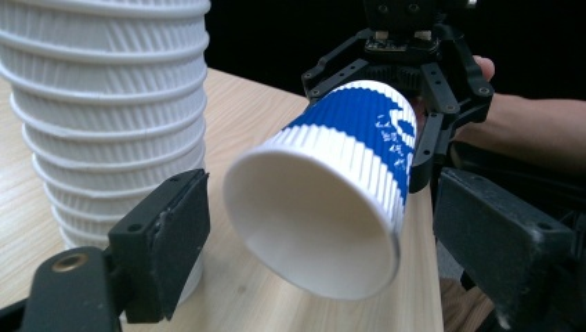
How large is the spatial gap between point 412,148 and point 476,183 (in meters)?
0.06

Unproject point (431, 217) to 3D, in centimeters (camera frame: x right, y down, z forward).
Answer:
(15.9, 5.9, 33.7)

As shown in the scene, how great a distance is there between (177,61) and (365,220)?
93 millimetres

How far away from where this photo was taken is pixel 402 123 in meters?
0.13

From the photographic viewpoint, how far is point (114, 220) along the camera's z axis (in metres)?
0.14

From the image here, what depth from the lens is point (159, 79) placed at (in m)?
0.11

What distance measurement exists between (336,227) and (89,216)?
0.11 m

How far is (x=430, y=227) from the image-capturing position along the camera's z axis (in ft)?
1.05

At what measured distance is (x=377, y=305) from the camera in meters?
0.23

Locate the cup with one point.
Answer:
(325, 208)

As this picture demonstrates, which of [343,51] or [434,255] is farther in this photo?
[434,255]

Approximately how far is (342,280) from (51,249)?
220 millimetres

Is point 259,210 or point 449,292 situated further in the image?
point 449,292

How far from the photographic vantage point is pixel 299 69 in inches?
27.14

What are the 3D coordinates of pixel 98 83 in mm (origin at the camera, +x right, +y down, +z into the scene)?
(-67, -28, 103)

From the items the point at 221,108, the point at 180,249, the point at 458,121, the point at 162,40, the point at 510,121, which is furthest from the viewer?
the point at 221,108

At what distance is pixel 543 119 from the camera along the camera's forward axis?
0.31m

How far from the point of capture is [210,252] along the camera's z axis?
9.45 inches
